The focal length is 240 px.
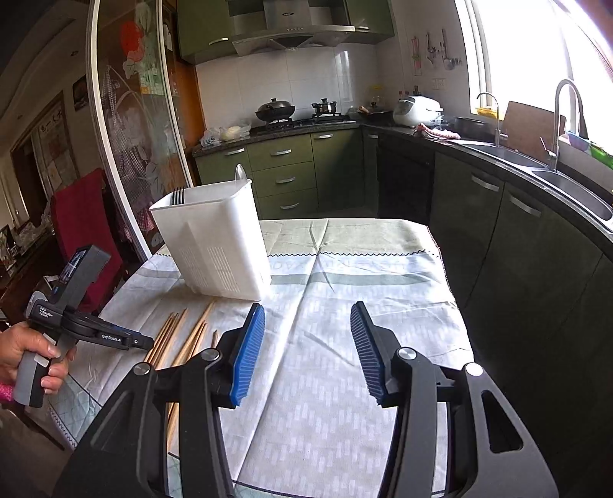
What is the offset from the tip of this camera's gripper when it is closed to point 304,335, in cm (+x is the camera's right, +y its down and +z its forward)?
(-0.1, 6.1, 14.0)

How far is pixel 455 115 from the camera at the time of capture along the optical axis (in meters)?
1.151

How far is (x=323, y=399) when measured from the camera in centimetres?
19.9

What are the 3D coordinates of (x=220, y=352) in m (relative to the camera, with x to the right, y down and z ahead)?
(-0.030, 0.036, 0.077)

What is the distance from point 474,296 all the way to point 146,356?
1040mm

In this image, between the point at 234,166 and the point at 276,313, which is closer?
the point at 276,313

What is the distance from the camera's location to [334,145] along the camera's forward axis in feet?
5.335

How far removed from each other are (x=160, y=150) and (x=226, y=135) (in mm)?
712

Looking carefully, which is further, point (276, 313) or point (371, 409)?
point (276, 313)

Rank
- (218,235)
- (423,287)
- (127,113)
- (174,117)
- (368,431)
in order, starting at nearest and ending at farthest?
1. (368,431)
2. (218,235)
3. (423,287)
4. (127,113)
5. (174,117)

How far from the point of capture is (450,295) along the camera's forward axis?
0.277 m

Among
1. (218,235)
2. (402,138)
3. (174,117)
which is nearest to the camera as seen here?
(218,235)

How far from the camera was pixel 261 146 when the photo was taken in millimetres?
1563

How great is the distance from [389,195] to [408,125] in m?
0.485

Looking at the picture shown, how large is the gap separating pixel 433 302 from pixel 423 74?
189.7 cm

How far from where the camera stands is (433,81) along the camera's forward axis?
1.199 meters

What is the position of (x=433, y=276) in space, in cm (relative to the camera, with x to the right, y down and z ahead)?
(19.1, 3.4, 31.2)

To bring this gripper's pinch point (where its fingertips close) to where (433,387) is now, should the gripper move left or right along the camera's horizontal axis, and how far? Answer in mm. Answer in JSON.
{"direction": "right", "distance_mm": 39}

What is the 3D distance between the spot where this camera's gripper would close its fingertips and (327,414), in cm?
13.1

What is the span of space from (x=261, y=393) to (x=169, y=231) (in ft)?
0.757

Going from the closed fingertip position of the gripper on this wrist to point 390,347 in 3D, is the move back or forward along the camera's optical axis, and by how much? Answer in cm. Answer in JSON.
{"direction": "back", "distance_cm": 4.8}

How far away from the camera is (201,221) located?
0.254 m

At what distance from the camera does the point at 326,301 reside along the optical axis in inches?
12.14

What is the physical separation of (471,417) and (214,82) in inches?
95.02

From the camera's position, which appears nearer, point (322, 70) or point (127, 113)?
point (127, 113)

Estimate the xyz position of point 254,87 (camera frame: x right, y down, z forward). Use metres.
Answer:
(-0.455, -1.498, 1.716)

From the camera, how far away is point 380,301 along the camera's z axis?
0.295 meters
